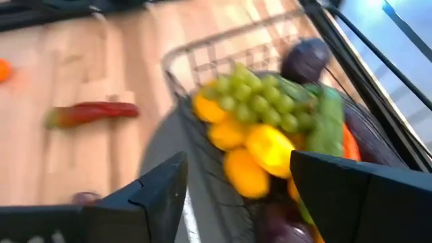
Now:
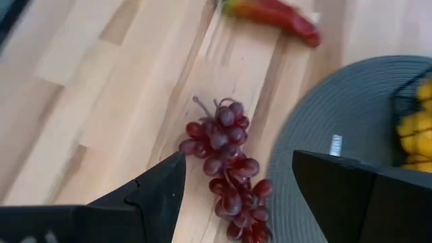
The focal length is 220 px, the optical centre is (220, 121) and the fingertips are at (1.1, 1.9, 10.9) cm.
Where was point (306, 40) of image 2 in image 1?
[129, 115]
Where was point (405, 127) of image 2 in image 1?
[215, 132]
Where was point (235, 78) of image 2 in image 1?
[86, 172]
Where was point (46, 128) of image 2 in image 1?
out of view
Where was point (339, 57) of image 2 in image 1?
[158, 113]
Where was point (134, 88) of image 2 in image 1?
out of view
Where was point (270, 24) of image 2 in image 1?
[96, 119]
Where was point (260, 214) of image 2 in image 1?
out of view
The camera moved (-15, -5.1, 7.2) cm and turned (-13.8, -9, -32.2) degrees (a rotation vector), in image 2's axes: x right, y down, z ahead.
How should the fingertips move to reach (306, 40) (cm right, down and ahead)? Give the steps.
In image 1: (129, 115)
Lens distortion: small
With the camera's turn undone = (129, 115) rotated by (13.8, 9, 32.2) degrees = (193, 25)
Parallax in x = 193 - 306 = -113 px
Pixels from centre = 193 - 220 = -27 px
Depth = (focal length * move right - pixels from centre * move ahead) / parallax = (220 * (-15) - (-27) * 7.2) / (-113) = (-3300 - (-194.4)) / (-113) = -3105.6 / (-113) = 27.5 cm
Right of the camera = (x - centre x) * depth / focal length = (306 - 220) * 27.5 / 220 = 10.8 cm
Down from the camera = (y - centre y) * depth / focal length = (40 - 121) * 27.5 / 220 = -10.1 cm
Offset = (right, down, depth) - fingertips = (10.8, -10.1, 27.5) - (1.1, 1.9, 10.9) = (9.7, -12.0, 16.6) cm
Between the fingers? no
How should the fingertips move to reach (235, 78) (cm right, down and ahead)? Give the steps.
In image 1: (86, 172)
Lens distortion: small
With the camera's turn undone = (86, 172) rotated by (13.8, 9, 32.2) degrees = (135, 55)
Parallax in x = 135 - 235 = -100 px
Pixels from centre = 135 - 220 = -85 px
Depth = (focal length * move right - pixels from centre * move ahead) / parallax = (220 * (-15) - (-85) * 7.2) / (-100) = (-3300 - (-612)) / (-100) = -2688 / (-100) = 26.9 cm
Right of the camera = (x - centre x) * depth / focal length = (235 - 220) * 26.9 / 220 = 1.8 cm
Down from the camera = (y - centre y) * depth / focal length = (78 - 121) * 26.9 / 220 = -5.3 cm
Offset = (right, down, depth) - fingertips = (1.8, -5.3, 26.9) - (1.1, 1.9, 10.9) = (0.7, -7.2, 16.0) cm
Between the fingers? no
